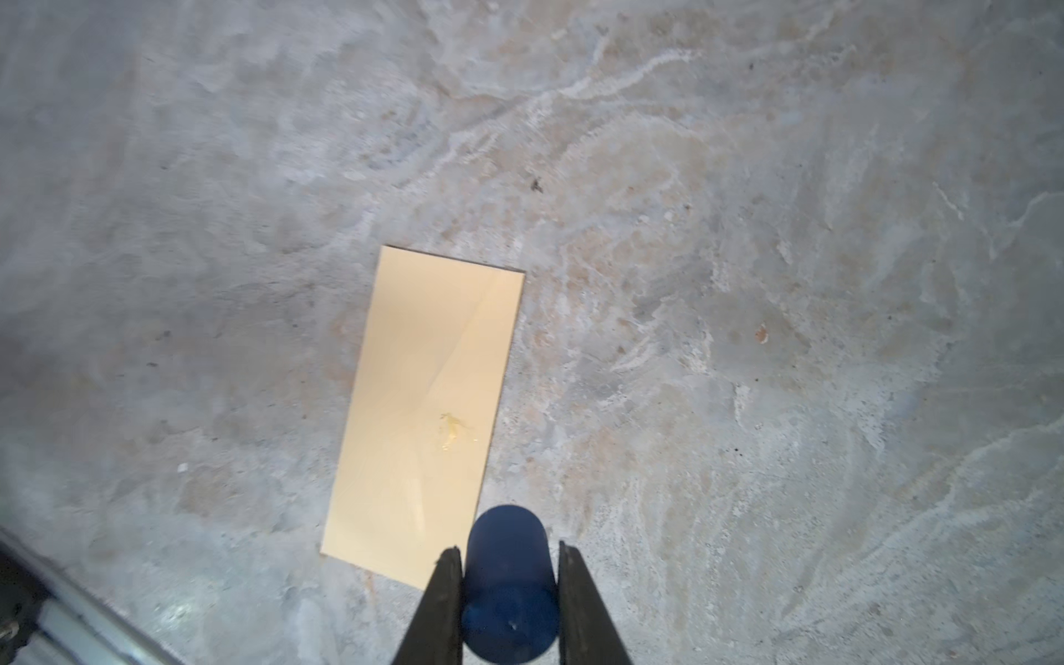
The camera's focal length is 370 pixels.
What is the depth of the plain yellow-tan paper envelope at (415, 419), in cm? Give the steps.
Real size ≈ 10.8 cm
Opposite edges: (350, 406), (490, 434)
Size in pixels = √((490 − 350)² + (434 − 406)²) = 143 px
Distance = focal length × real size ÷ size in pixels = 370 × 10.8 ÷ 143 = 27.9 cm
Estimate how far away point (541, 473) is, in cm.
25.8
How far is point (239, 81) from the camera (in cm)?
30.7
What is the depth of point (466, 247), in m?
0.271
